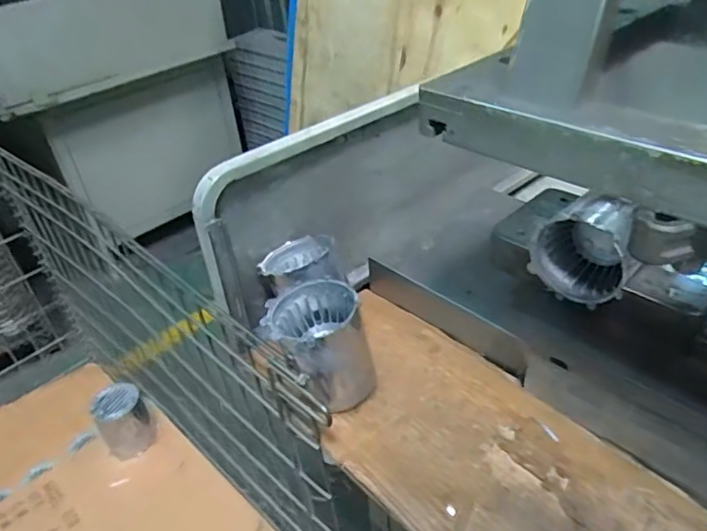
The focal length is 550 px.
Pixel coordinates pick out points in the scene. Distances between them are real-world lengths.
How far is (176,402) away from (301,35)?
1.30m

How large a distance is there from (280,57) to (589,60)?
2.00 meters

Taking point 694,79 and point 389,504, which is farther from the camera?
point 694,79

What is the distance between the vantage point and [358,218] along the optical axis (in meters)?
0.77

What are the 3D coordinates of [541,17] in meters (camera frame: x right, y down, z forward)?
(0.127, -0.168, 0.371)

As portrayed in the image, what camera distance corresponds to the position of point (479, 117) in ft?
1.32

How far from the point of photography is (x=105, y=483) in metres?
0.97

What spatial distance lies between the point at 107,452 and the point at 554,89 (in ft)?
3.29

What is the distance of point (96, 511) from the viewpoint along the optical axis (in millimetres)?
937

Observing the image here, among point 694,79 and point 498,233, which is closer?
point 498,233

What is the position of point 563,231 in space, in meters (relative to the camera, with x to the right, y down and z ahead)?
(0.216, -0.034, 0.563)

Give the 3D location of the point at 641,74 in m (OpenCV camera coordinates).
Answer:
(0.520, -0.344, 0.989)

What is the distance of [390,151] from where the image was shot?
2.452 ft

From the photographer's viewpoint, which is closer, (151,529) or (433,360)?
(433,360)

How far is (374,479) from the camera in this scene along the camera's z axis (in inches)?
20.54

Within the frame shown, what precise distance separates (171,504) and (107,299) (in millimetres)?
560

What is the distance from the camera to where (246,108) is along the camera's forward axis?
2222 millimetres

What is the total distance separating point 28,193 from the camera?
3.240 feet

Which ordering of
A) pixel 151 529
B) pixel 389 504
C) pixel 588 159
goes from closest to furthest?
pixel 588 159, pixel 389 504, pixel 151 529

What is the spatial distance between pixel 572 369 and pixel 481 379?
0.360ft

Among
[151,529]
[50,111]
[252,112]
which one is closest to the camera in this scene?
[151,529]

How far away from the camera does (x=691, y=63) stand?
3.082ft

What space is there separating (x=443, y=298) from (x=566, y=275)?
0.552ft
